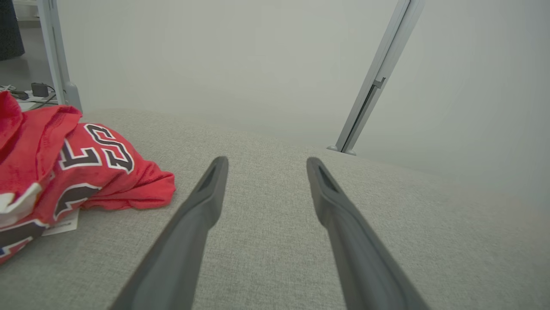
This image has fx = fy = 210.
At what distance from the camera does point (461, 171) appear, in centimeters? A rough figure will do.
Approximately 78 centimeters
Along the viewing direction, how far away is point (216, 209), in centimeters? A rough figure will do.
Approximately 8 centimeters
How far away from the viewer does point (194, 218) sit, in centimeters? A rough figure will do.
Approximately 7 centimeters
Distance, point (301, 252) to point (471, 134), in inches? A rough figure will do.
Approximately 33 inches
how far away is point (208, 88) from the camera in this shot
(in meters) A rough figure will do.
Approximately 0.69 meters
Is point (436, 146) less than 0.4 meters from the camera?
No
